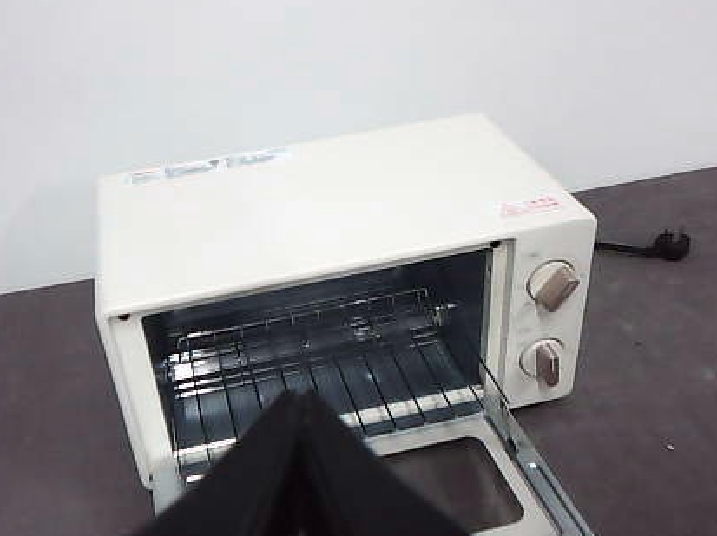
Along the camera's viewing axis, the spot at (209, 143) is 86 cm out.
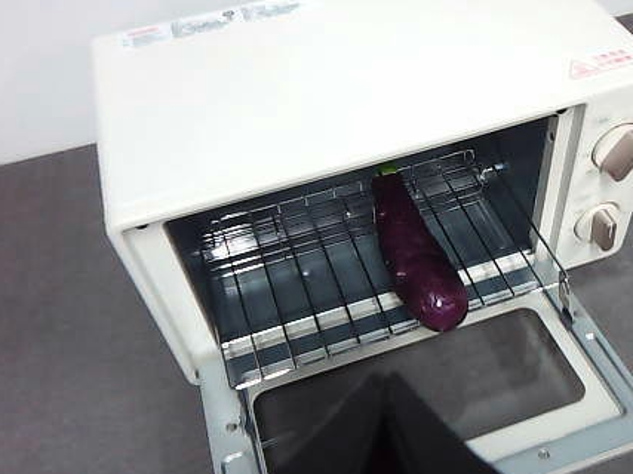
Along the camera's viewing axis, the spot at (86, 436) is 53 cm out.
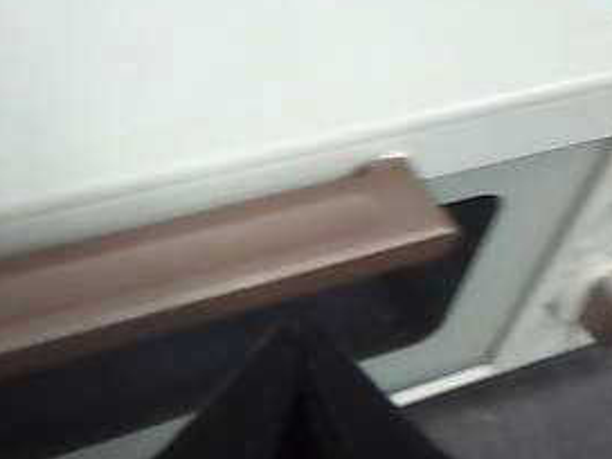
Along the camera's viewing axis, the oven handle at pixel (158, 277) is 23 cm out.
